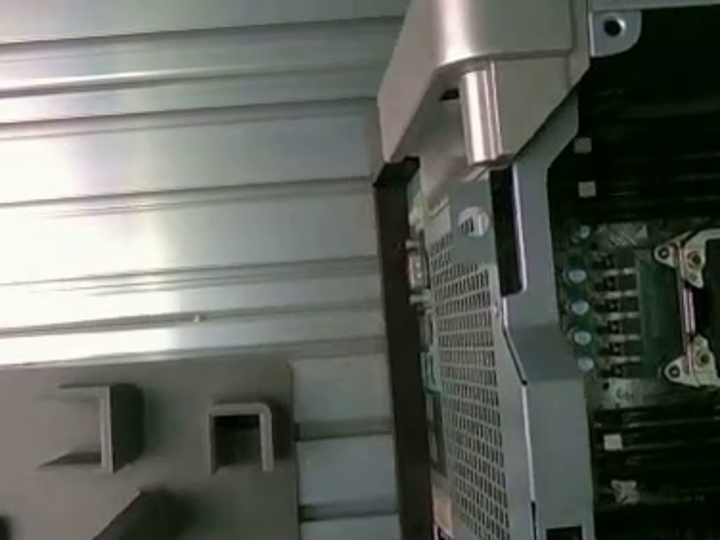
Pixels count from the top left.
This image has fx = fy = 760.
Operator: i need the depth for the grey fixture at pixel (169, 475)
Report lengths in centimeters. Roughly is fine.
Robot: 35 cm
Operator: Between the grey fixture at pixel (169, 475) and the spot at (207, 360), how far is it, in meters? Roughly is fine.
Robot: 0.06 m
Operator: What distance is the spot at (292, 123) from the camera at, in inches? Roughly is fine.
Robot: 15 in
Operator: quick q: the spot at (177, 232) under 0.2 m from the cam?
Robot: No
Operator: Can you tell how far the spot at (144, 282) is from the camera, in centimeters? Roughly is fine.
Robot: 37 cm
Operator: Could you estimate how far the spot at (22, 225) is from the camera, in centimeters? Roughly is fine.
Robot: 36 cm
